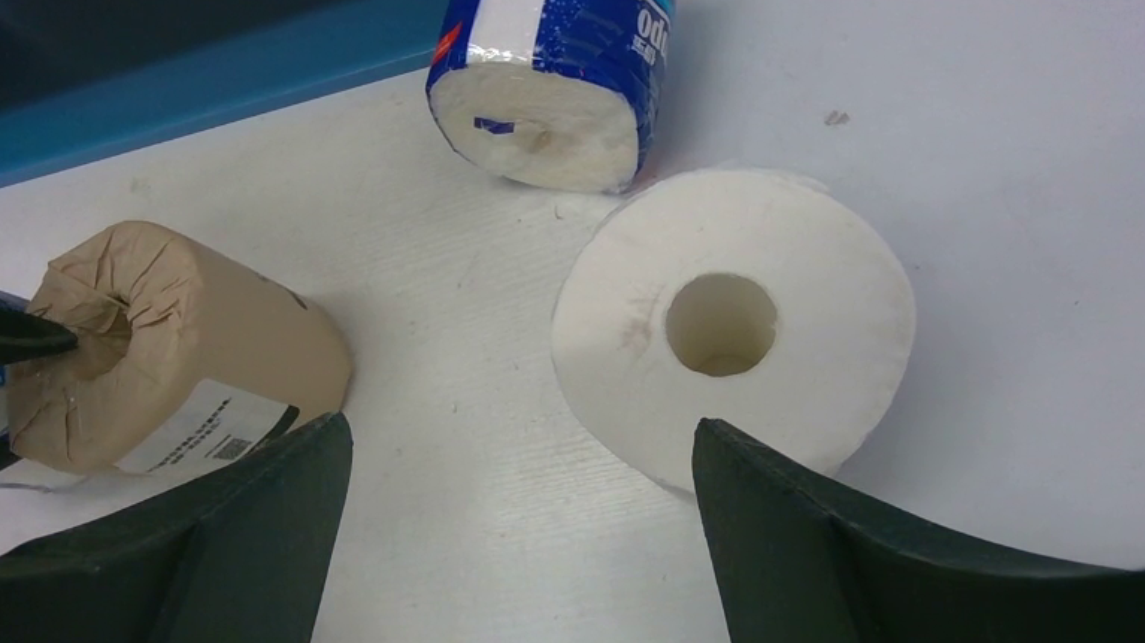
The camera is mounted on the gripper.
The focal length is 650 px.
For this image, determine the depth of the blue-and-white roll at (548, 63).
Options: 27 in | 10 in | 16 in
10 in
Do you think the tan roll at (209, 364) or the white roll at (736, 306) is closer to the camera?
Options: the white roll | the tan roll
the white roll
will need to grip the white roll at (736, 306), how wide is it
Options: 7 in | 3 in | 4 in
4 in
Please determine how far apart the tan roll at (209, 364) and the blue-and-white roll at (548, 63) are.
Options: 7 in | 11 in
7 in
